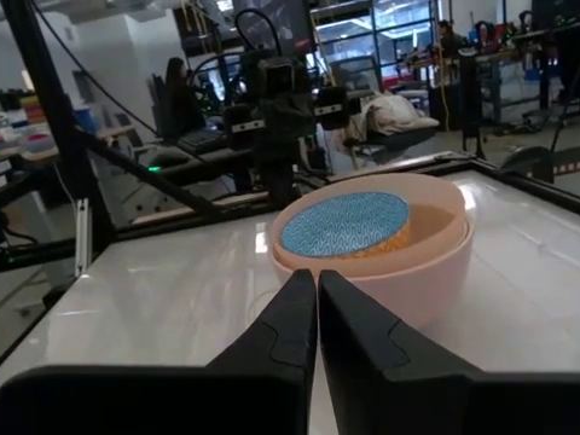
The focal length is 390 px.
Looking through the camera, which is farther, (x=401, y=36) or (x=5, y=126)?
(x=401, y=36)

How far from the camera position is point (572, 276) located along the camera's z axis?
388 millimetres

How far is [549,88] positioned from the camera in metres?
3.697

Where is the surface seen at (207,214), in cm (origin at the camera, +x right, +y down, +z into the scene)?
(-16.6, -0.6, 77.8)

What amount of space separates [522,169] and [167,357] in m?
0.621

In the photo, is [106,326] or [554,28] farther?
[554,28]

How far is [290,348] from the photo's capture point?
2.50 inches

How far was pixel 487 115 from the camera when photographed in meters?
3.774

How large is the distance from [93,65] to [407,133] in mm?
3542

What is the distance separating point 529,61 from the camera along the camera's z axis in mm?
3692

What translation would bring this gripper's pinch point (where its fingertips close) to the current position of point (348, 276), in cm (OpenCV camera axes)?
(3.6, 2.4, 18.0)

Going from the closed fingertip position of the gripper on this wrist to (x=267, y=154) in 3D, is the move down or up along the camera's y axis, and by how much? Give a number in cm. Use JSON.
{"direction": "up", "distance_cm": 13.1}

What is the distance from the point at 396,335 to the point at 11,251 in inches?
36.79

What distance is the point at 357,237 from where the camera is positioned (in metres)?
0.326

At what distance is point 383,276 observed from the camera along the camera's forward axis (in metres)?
0.283

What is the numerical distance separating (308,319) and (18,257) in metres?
0.897

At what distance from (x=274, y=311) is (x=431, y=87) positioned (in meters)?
3.913

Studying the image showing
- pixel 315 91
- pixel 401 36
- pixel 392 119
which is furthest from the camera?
pixel 401 36

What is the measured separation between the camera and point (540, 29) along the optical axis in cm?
353.6

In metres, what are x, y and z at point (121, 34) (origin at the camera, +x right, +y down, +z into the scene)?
(-1.859, -2.016, 4.232)

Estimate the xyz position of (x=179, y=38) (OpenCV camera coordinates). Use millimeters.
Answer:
(-1246, -2016, 4351)

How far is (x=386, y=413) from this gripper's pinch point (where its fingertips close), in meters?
0.055

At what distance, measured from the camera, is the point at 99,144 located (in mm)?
718

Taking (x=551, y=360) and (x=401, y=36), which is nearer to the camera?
(x=551, y=360)

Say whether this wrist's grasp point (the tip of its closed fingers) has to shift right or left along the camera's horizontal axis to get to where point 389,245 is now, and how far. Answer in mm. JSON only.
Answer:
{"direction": "right", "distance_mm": 71}

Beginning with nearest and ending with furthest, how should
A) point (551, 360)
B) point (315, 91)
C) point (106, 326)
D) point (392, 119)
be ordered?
point (551, 360)
point (106, 326)
point (315, 91)
point (392, 119)

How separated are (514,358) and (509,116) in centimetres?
407.5
